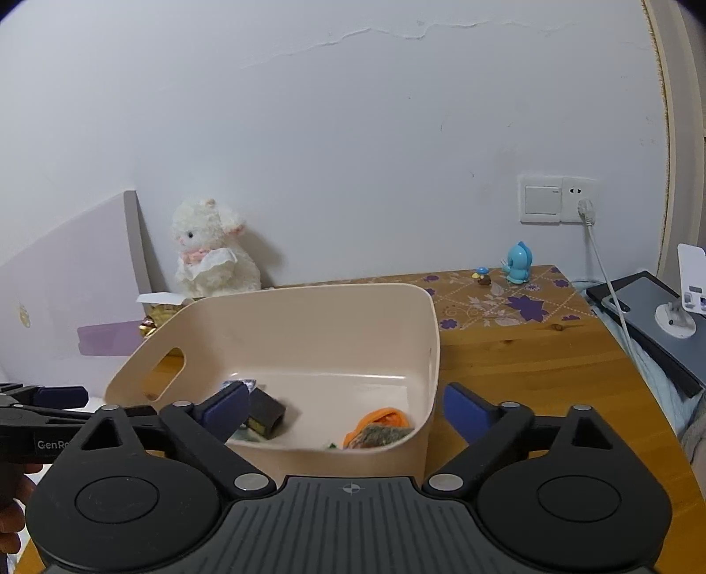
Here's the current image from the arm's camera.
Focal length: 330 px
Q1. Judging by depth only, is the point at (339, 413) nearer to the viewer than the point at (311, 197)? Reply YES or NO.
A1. YES.

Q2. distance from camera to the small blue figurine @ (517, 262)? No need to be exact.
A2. Approximately 20 inches.

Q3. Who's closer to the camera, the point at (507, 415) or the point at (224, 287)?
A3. The point at (507, 415).

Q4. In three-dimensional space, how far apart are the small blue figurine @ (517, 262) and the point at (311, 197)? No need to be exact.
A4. Approximately 15 inches.

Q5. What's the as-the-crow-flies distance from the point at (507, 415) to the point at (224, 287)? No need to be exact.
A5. Approximately 21 inches.

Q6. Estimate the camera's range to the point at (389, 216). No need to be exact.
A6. Approximately 23 inches.

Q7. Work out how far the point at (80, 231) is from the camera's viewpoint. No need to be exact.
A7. Approximately 24 inches.

